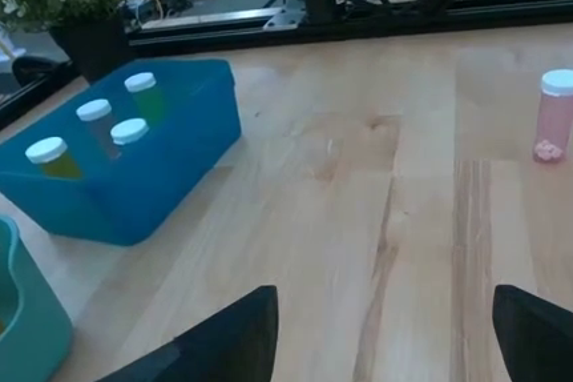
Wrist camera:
(1) What left-right and up-down translation of the end effector aligns it with the pink translucent bottle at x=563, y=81, leaving depth alone?
a: right by 12.9 cm, then up by 5.2 cm b: left by 12.9 cm, then down by 5.2 cm c: right by 12.9 cm, then down by 5.2 cm d: left by 12.9 cm, then up by 5.2 cm
Solution: a
(2) Is the fingertip distance to the blue bin at x=111, y=206 shorter than 20 cm?
a: Yes b: No
Solution: b
(3) What depth does the camera see the pink translucent bottle at?
a: 15.0 cm b: 28.0 cm
Solution: b
